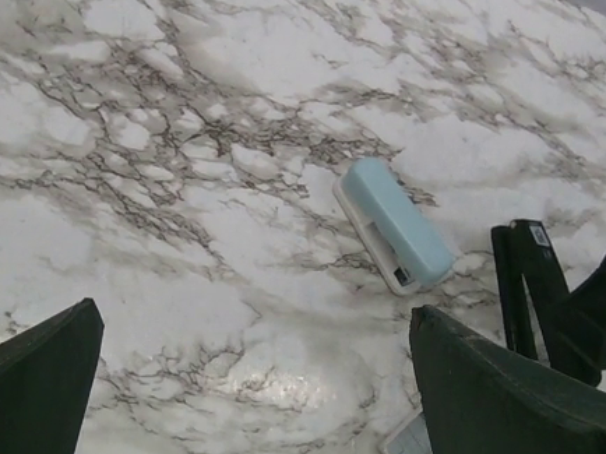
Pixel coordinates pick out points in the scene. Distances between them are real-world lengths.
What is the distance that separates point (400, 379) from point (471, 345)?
0.310 metres

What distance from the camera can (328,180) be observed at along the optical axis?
1.437 ft

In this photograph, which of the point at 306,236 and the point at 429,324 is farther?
the point at 306,236

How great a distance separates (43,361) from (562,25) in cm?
69.0

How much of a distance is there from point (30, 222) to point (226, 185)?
0.135 metres

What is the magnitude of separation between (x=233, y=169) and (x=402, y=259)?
5.51 inches

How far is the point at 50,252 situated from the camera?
33.3 cm

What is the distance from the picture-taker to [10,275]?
0.319 metres

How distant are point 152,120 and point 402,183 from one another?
21.1cm

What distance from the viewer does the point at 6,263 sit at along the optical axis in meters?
0.320

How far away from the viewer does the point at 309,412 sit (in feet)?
1.206

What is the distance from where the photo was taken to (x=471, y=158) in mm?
512

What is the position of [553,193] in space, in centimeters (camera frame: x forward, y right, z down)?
(54.2, 24.3, -3.2)

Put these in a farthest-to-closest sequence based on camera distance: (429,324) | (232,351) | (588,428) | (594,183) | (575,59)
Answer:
(575,59)
(594,183)
(232,351)
(429,324)
(588,428)

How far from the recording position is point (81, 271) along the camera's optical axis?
0.337 m

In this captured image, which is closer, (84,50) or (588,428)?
(588,428)

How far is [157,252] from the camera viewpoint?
0.361 metres

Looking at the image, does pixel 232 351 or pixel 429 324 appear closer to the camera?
pixel 429 324

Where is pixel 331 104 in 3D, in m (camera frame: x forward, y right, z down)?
(0.465, 0.024, -0.103)

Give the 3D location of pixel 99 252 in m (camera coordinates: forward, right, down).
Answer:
(0.346, -0.131, 0.016)

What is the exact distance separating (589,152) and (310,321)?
383mm

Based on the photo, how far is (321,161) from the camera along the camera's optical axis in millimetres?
442

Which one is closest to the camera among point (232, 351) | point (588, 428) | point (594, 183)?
point (588, 428)
